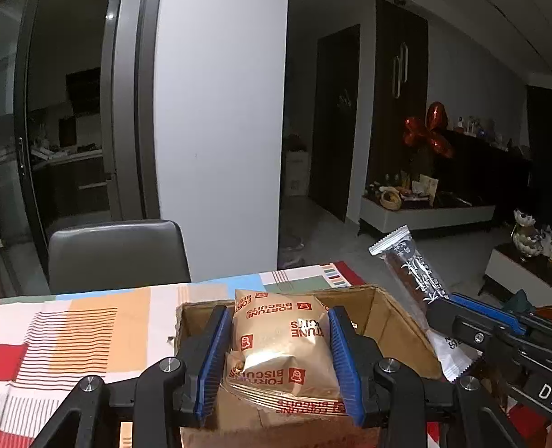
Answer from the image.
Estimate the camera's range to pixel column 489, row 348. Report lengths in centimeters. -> around 8.8 cm
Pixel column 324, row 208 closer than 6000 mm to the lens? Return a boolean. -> true
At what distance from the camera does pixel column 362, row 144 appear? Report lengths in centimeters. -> around 246.8 cm
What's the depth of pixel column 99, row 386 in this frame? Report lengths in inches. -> around 2.4 in
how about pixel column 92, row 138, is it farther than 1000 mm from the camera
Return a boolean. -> true
